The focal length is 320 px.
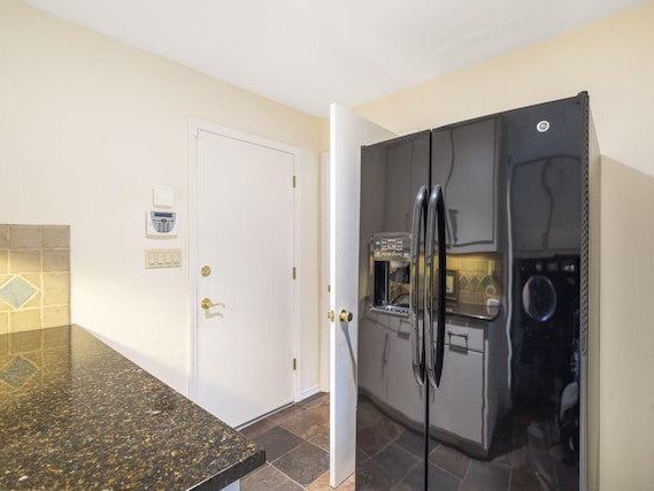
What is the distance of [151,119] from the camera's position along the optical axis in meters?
1.80

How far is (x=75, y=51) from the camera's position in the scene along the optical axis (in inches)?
61.3

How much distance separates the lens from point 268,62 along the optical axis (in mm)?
1884

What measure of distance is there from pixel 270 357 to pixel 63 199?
5.15ft

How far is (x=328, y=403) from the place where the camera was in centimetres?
254

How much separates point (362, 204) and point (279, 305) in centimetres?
122

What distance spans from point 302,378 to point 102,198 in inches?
73.9

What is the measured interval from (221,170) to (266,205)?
39 centimetres

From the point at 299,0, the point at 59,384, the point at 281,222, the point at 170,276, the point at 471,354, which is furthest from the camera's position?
the point at 281,222

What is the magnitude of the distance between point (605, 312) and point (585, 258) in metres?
0.74

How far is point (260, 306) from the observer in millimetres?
2288

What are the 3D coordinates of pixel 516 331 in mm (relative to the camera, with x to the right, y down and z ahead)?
(644, 291, 1052)

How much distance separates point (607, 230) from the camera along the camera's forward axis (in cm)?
146

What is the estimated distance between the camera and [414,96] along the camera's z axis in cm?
214

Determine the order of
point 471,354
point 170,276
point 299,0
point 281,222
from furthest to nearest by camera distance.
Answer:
point 281,222, point 170,276, point 299,0, point 471,354

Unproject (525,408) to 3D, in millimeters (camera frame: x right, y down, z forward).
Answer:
(670, 548, 1043)

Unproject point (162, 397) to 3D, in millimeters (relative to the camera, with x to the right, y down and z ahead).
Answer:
(-415, 383, 808)

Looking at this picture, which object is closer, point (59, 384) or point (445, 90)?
point (59, 384)

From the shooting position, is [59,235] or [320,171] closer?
[59,235]

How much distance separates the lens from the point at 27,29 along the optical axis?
143cm

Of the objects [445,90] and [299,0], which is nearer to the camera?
[299,0]

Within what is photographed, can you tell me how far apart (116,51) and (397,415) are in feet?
7.47

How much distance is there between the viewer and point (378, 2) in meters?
1.40
